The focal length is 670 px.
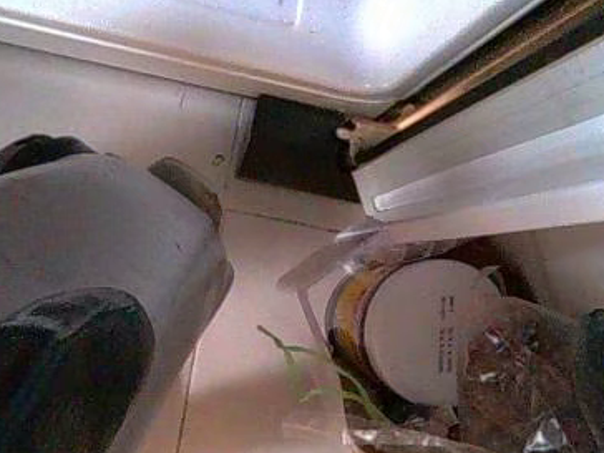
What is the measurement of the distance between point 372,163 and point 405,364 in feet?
0.497

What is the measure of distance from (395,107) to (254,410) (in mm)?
286

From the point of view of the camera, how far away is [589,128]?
232 millimetres

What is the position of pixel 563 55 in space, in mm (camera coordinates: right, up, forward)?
(97, 63, 252)

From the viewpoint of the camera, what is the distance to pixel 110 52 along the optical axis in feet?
1.553

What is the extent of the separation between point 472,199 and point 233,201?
275 mm

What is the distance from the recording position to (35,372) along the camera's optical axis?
0.068 meters

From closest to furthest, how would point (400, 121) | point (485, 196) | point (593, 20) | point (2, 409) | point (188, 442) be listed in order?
1. point (2, 409)
2. point (593, 20)
3. point (485, 196)
4. point (400, 121)
5. point (188, 442)

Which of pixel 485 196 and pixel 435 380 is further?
pixel 435 380

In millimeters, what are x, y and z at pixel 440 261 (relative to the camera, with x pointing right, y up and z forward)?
(101, -26, 491)

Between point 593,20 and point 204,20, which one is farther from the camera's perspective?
point 204,20

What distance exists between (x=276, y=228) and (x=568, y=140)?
35.6cm

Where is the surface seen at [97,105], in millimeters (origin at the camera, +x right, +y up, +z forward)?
(-161, 94, 539)

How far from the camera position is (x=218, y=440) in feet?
1.865

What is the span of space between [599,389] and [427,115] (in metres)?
0.323

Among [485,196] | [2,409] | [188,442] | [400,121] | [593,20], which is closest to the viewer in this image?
[2,409]

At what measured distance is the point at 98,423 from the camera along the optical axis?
8.7 cm

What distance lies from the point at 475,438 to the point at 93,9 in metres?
0.396

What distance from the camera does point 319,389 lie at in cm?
57.9

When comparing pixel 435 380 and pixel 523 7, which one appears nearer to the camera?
pixel 523 7

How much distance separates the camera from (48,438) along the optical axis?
7.0 cm

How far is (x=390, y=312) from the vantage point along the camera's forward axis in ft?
1.637

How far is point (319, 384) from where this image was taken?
58.2cm
